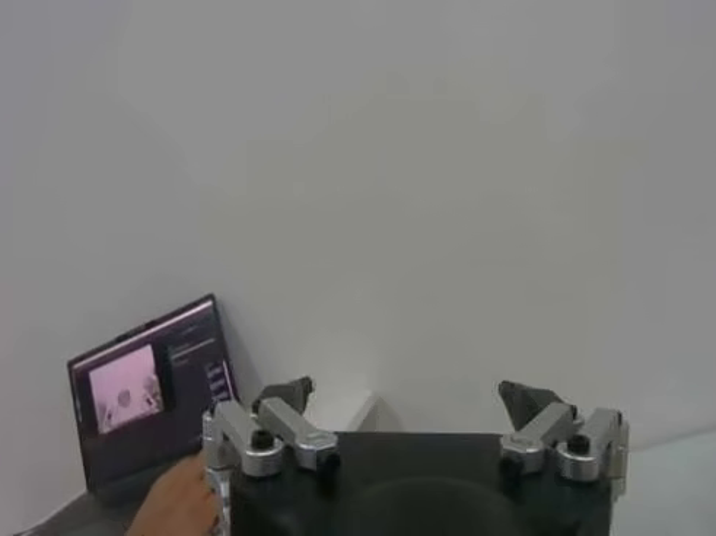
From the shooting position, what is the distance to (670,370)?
610mm

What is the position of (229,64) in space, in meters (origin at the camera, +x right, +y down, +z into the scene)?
(-0.195, -0.311, 0.747)

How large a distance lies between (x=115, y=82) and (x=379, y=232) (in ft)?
1.682

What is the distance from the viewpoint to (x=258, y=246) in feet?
2.575

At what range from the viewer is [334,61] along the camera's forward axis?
694mm

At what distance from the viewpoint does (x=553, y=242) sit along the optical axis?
63.5 cm

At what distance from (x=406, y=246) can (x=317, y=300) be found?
170 mm

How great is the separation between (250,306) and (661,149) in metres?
0.641

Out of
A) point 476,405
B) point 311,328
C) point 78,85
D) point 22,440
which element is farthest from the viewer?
point 22,440

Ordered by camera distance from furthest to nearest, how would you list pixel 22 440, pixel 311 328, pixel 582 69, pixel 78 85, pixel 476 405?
pixel 22 440, pixel 78 85, pixel 311 328, pixel 476 405, pixel 582 69

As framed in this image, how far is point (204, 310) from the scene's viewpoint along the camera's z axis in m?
0.823

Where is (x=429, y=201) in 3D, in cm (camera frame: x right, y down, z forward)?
(10.3, -9.5, 68.3)

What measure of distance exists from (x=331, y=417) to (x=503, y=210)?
38.5 cm

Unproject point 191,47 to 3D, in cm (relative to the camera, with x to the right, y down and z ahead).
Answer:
(-25.8, -34.3, 76.2)

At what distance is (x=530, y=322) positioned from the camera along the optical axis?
66.2 centimetres

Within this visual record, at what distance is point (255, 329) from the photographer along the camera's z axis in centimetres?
81.0

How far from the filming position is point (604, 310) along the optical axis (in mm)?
626

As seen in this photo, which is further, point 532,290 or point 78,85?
point 78,85

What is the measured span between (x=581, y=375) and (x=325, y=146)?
0.493 metres

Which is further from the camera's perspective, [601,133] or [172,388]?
[172,388]

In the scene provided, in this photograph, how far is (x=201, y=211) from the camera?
0.808 meters

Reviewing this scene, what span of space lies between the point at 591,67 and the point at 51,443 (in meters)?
1.172

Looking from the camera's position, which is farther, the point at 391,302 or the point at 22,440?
the point at 22,440
